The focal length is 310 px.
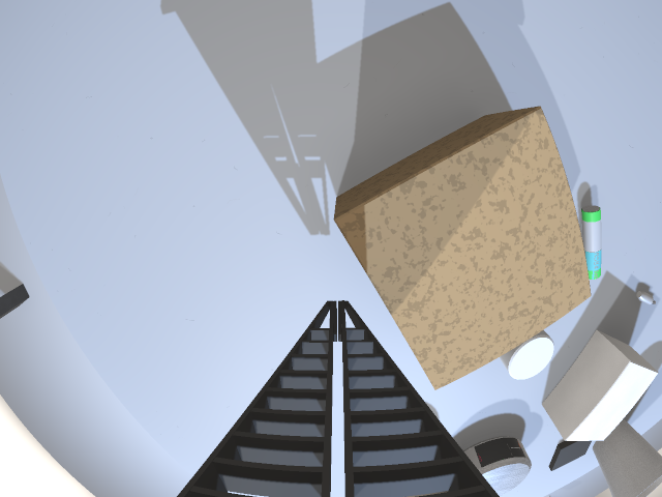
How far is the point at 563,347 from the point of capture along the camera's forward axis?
0.195 m

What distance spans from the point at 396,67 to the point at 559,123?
0.353ft

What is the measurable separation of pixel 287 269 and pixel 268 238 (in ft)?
0.070

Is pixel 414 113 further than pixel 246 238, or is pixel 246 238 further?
pixel 246 238

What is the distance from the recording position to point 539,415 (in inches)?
8.68

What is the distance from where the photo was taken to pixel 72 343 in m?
1.344

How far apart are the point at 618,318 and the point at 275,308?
28.8 centimetres

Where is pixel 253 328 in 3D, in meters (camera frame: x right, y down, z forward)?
(-0.050, 0.052, 0.194)

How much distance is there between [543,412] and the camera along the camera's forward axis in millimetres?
219

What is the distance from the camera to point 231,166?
16.2 cm

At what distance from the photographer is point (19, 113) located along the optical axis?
0.148 m

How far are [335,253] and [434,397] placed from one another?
0.454 ft

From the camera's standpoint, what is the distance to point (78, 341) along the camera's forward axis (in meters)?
0.212

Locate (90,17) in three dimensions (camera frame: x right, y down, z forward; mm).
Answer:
(-170, -163, 128)

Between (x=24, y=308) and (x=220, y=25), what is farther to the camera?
(x=24, y=308)

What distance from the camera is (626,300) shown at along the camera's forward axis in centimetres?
18.1
